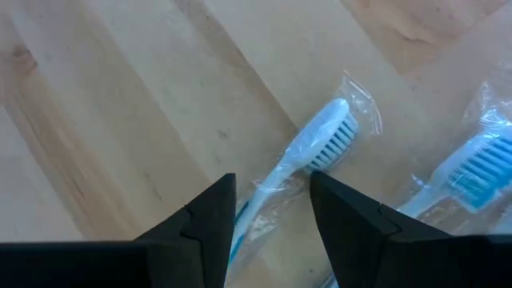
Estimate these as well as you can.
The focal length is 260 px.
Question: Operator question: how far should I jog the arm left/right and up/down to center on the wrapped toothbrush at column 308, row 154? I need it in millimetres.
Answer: 9 to the right and 18 up

